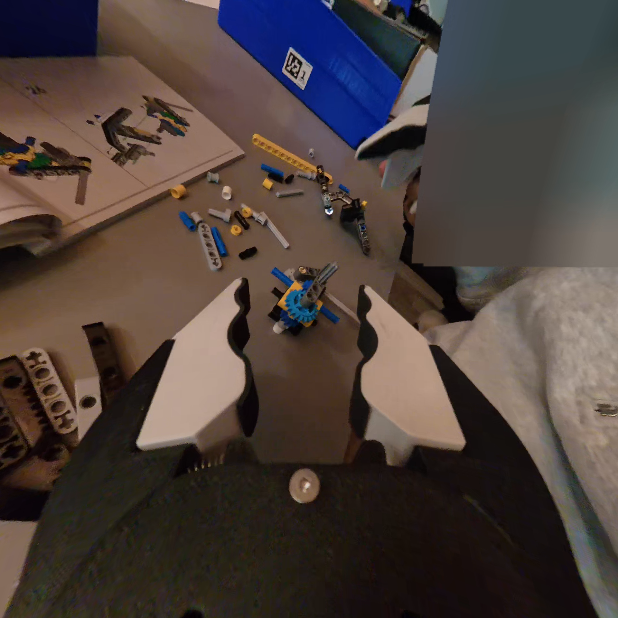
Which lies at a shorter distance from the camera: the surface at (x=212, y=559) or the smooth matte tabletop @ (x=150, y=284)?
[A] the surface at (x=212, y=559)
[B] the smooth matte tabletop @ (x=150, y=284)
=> [A] the surface at (x=212, y=559)
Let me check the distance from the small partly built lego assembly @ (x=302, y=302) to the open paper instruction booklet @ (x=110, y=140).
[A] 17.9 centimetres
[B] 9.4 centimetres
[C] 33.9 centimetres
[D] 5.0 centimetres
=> [A] 17.9 centimetres
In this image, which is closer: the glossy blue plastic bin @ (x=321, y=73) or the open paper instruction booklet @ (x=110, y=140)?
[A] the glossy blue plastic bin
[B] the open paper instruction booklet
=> [B] the open paper instruction booklet
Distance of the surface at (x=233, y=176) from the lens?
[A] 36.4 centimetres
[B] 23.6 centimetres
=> [B] 23.6 centimetres
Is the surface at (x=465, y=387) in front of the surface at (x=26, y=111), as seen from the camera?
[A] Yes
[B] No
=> [A] Yes
